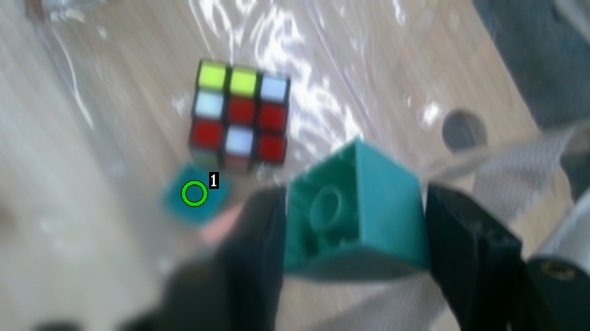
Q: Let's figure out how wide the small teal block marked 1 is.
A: 0.033 m.
